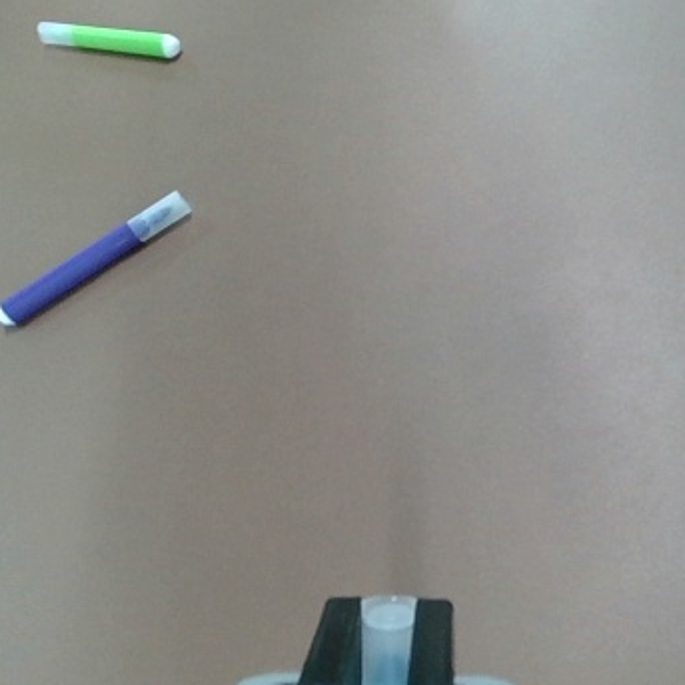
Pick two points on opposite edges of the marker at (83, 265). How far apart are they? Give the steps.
Actual size ≈ 13.0 cm
Edges: (0, 320), (184, 200)
Size in pixels = √((184 − 0)² + (320 − 200)²) = 220 px
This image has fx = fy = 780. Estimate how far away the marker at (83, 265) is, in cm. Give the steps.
Distance from the camera = focal length × actual size ÷ size in pixels = 780 × 13.0 ÷ 220 = 46.1 cm
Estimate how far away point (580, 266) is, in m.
0.39
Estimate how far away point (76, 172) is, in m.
0.52
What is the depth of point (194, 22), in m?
0.56
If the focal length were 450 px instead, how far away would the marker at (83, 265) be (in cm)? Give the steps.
Distance from the camera = focal length × actual size ÷ size in pixels = 450 × 13.0 ÷ 220 = 26.6 cm
